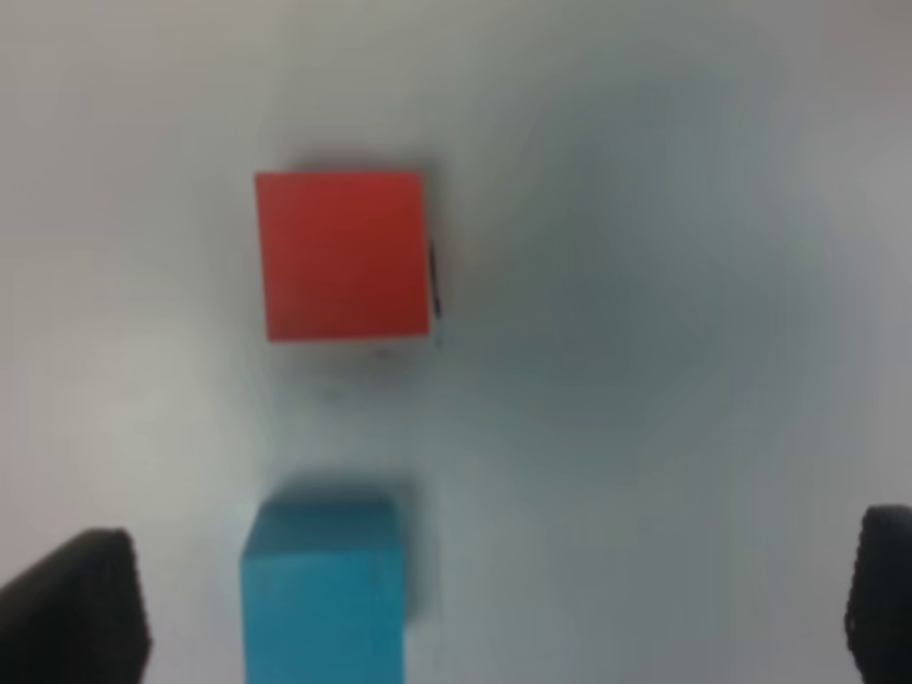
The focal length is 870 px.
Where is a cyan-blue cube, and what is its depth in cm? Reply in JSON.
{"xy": [325, 592], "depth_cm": 21.7}
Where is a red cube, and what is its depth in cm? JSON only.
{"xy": [342, 257], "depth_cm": 21.2}
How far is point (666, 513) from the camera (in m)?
0.269
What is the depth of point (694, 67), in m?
0.263
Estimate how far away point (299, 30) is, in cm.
24.7
